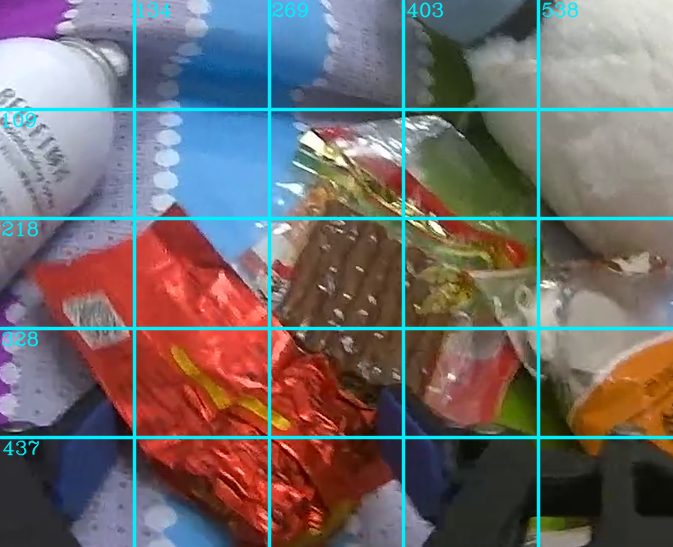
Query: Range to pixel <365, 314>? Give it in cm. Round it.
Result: Pixel <365, 314> is at a depth of 19 centimetres.
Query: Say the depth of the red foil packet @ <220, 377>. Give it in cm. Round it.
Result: The distance from the camera to the red foil packet @ <220, 377> is 16 centimetres.
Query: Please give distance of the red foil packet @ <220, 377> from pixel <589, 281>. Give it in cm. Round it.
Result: A string stretched from the red foil packet @ <220, 377> to pixel <589, 281> would measure 12 centimetres.
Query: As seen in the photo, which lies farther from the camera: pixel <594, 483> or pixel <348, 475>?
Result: Comparing pixel <594, 483> with pixel <348, 475>, the object at greater depth is pixel <348, 475>.
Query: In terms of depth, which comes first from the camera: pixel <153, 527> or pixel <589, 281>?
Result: Depth-wise, of pixel <153, 527> and pixel <589, 281>, the nearer is pixel <153, 527>.
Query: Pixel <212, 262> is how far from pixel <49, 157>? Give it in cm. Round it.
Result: The Euclidean distance from pixel <49, 157> to pixel <212, 262> measures 5 centimetres.
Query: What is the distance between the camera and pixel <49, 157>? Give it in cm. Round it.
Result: Pixel <49, 157> has a depth from the camera of 15 centimetres.
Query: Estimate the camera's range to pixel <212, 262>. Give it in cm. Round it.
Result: Measured from the camera, pixel <212, 262> is 17 centimetres away.
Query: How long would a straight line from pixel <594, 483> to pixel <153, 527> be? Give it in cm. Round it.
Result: The vector from pixel <594, 483> to pixel <153, 527> has a length of 10 centimetres.
